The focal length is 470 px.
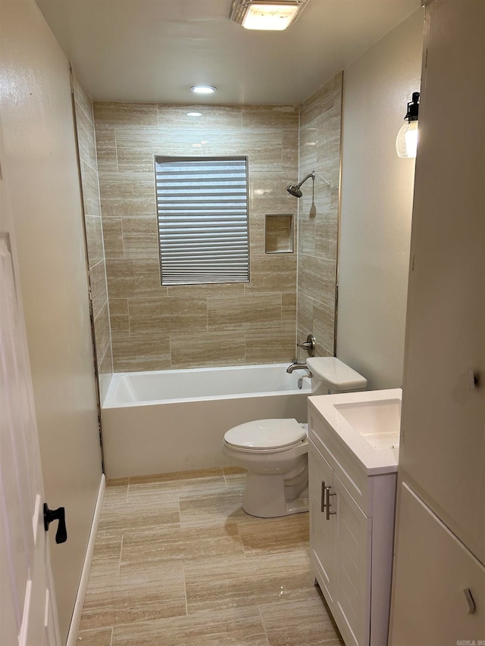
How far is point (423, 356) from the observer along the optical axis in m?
1.25

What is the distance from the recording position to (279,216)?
3.84 meters

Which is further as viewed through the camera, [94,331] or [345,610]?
[94,331]

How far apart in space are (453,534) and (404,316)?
1216mm

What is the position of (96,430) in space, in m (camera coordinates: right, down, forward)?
(-0.90, 0.66, 2.89)

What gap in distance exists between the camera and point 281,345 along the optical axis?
13.2ft

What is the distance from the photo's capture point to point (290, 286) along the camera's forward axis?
3912 millimetres

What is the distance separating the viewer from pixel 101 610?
2.04 meters

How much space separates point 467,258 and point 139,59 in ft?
7.19

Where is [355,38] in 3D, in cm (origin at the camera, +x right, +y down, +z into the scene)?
(55, -139, 229)

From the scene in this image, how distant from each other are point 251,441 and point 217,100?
242cm

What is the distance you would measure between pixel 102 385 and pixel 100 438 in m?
0.34

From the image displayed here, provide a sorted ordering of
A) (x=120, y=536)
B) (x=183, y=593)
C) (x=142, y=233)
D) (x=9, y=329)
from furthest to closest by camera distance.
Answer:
(x=142, y=233) > (x=120, y=536) > (x=183, y=593) > (x=9, y=329)

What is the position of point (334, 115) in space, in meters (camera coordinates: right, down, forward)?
(0.58, -1.30, 2.94)

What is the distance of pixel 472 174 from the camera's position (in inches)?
40.0

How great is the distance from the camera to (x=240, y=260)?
12.6ft

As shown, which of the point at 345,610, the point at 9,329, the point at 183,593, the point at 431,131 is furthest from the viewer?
the point at 183,593

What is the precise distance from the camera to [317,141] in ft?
10.7

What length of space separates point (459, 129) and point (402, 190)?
118cm

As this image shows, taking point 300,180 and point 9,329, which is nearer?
point 9,329

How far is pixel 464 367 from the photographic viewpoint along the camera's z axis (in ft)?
3.53

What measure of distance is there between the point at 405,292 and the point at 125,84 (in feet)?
7.10

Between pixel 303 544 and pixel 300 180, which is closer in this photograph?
pixel 303 544
